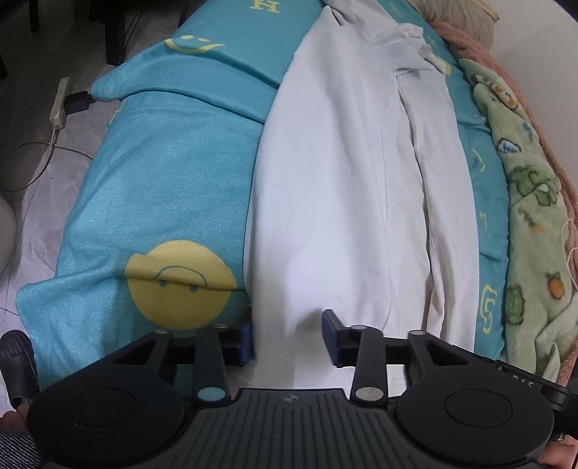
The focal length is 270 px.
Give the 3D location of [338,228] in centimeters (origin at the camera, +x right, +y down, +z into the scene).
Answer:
(3.4, -1.7, 19.3)

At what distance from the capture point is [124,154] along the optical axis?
16.5 cm

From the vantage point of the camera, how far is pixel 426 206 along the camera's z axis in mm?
257

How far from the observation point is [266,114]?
0.203 m

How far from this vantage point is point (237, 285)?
0.168m

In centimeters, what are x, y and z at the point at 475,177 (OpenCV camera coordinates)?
(33.4, -13.6, 39.3)

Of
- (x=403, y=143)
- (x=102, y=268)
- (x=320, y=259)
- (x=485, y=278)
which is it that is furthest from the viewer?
(x=485, y=278)

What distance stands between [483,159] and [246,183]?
563mm

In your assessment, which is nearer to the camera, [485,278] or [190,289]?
[190,289]

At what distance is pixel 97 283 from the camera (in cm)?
13.6

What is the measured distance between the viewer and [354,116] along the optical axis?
0.700 feet

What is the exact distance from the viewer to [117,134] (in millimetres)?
174

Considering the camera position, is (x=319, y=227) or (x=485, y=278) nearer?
(x=319, y=227)

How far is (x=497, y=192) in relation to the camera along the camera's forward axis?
1.483 ft

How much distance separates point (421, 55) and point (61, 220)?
77.8 centimetres

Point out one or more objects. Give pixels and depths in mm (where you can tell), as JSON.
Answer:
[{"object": "power strip", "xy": [60, 101]}, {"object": "fuzzy green blanket", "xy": [531, 231]}, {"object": "teal sheet", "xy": [159, 188], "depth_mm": 164}, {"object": "white garment", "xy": [347, 202], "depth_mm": 199}]

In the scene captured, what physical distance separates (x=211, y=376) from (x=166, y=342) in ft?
0.089

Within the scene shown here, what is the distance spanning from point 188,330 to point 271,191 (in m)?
0.104
